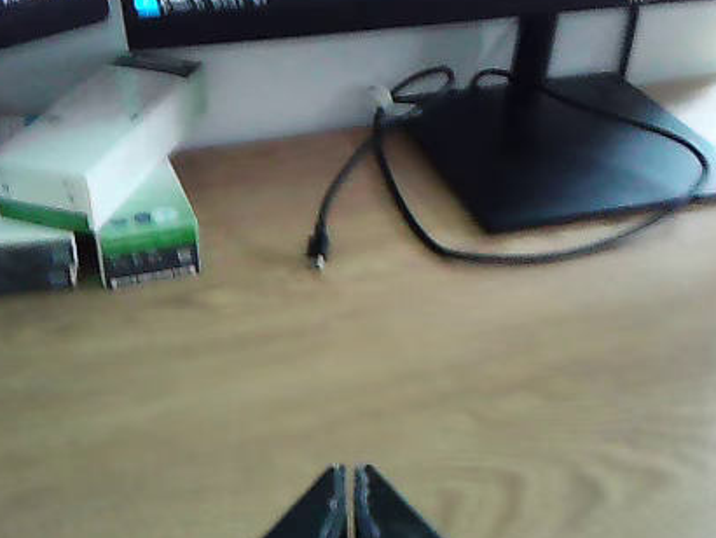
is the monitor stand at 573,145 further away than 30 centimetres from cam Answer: Yep
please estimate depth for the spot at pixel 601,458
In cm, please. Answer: Approx. 31.6 centimetres
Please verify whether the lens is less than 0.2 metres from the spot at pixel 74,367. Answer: Nope
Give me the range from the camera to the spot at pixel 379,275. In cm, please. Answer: Approx. 41.4 centimetres
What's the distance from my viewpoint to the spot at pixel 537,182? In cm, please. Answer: Approx. 48.5 centimetres
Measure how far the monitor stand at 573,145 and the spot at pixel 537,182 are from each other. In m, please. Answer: Approx. 0.056 metres
